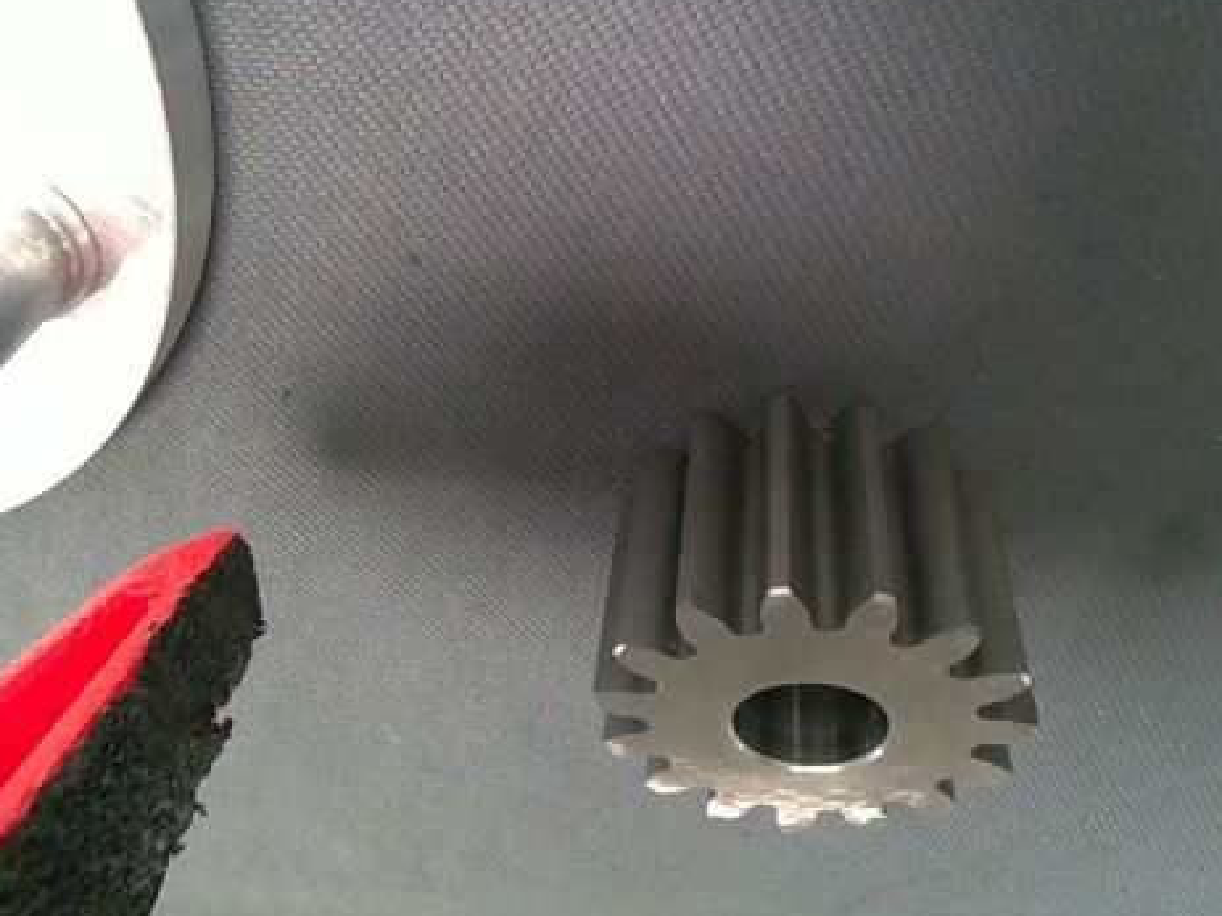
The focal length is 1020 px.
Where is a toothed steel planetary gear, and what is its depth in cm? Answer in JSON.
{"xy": [816, 650], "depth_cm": 8.8}
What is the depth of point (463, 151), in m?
0.088
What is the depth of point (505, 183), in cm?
9.0
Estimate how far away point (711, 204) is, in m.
0.089
